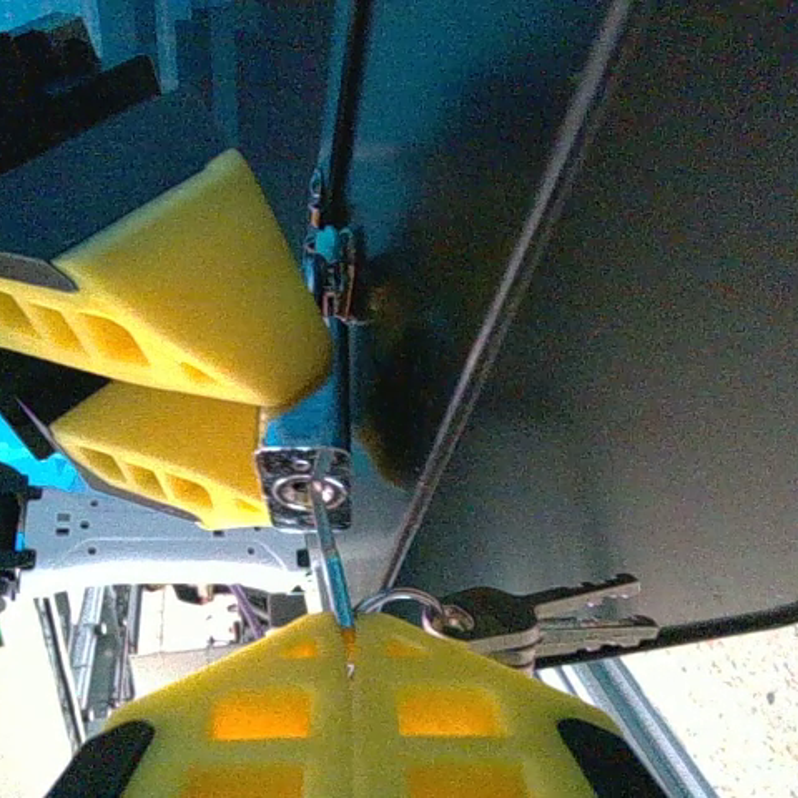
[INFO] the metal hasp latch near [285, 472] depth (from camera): 0.101m
